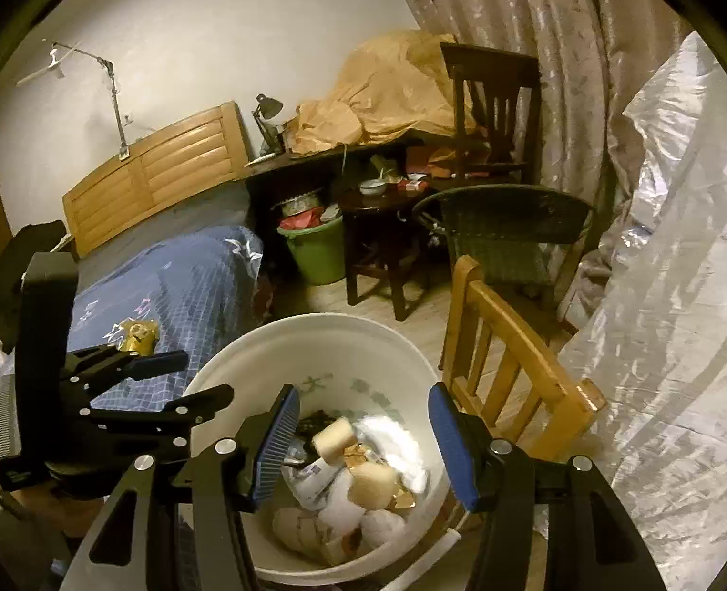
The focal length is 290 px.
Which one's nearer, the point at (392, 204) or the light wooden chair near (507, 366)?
The light wooden chair near (507, 366)
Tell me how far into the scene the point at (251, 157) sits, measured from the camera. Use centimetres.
162.5 cm
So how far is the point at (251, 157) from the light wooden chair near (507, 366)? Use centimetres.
185.7 cm
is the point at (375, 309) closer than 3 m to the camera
Yep
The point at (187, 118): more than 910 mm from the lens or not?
Yep
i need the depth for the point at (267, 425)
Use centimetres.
8.7 cm
